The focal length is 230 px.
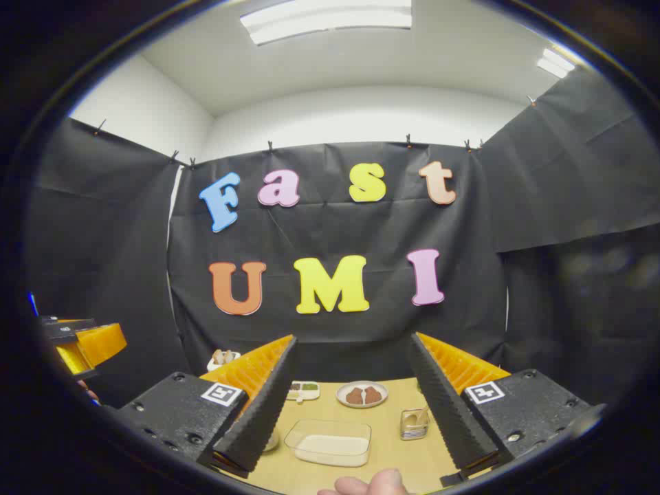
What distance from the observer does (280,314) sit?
1.00m

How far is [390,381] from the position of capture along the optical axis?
752 millimetres

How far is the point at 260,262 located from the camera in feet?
3.42

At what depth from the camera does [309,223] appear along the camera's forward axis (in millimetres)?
1092

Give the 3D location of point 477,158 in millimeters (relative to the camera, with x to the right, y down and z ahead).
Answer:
(970, -696, 1121)

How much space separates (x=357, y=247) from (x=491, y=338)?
93.1cm

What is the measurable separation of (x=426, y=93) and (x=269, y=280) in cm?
246.5

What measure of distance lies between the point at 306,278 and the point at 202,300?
21.83 inches

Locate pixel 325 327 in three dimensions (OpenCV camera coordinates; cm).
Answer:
(-2.7, 42.8, 98.0)

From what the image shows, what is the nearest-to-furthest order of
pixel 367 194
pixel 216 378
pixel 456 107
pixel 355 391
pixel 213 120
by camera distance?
pixel 216 378, pixel 355 391, pixel 367 194, pixel 456 107, pixel 213 120

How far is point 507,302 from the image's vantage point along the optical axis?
87.0 centimetres

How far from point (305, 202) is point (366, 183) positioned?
0.34 metres

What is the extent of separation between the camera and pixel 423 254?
1011 millimetres

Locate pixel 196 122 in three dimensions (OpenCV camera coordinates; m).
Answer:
(-1.319, -1.355, 1.477)

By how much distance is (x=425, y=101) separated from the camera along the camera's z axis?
5.106 ft

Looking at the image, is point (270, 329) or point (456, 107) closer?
point (270, 329)

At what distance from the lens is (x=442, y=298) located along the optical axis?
3.108ft

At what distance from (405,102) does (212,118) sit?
1967 millimetres

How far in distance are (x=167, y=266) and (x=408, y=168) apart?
4.755ft

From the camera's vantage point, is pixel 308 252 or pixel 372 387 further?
pixel 308 252

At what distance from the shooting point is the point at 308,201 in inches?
43.76

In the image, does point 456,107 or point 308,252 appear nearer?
point 308,252

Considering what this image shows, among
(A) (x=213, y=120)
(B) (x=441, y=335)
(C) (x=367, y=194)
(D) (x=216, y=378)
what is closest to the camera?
(D) (x=216, y=378)
